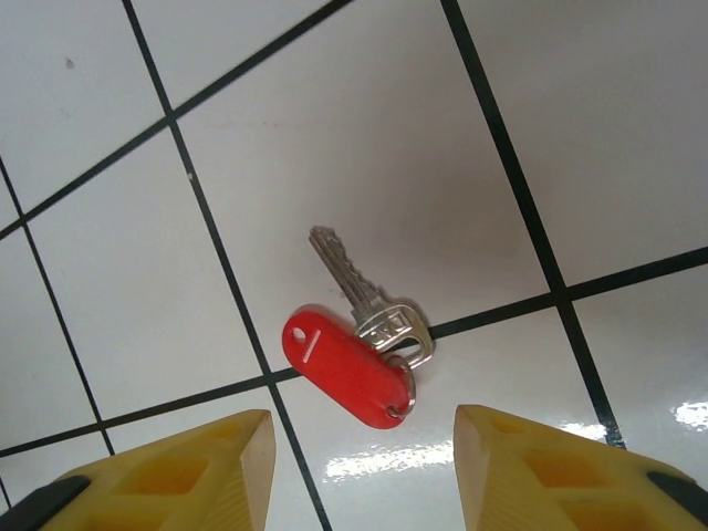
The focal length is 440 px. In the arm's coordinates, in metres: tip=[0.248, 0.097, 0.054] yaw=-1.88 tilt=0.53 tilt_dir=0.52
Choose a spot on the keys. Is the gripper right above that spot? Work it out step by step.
Keys: pixel (344, 366)
Spot straight below the gripper: (419, 367)
Error right in the picture: about -0.024 m
Error up in the picture: about -0.001 m
Picture right, in the arm's axes = (cos(yaw), sin(yaw)) = (cos(-1.88), sin(-1.88)) = (-0.304, -0.953)
Picture up, in the arm's axes = (-sin(yaw), cos(yaw)) = (0.953, -0.304)
Move = error right * picture right + error up * picture up = -0.024 * (-0.304, -0.953) + (-0.001) * (0.953, -0.304) = (0.006, 0.023) m
Goal = tip + move = (0.248, 0.097) + (0.006, 0.023) = (0.254, 0.120) m
Length of the move = sqrt(0.006^2 + 0.023^2) = 0.024 m
Lined up (within 0.02 m)? 0.024 >= 0.02, so no
